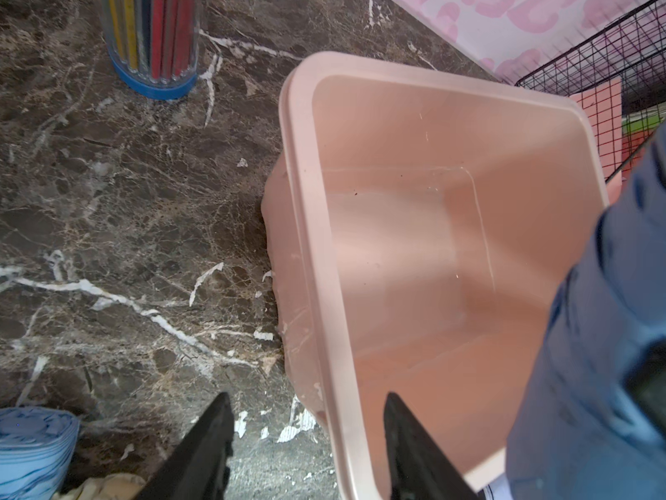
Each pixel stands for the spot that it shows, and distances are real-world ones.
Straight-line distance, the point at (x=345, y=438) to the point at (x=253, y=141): 9.5 inches.
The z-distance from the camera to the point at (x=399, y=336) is 12.3 inches.
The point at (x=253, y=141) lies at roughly 10.4 inches from the camera.
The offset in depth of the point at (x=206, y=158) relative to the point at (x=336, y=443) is 4.8 inches.
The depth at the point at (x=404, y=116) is 7.9 inches.
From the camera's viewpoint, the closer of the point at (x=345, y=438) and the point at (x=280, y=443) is the point at (x=345, y=438).
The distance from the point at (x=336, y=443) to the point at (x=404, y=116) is 7.5 inches.
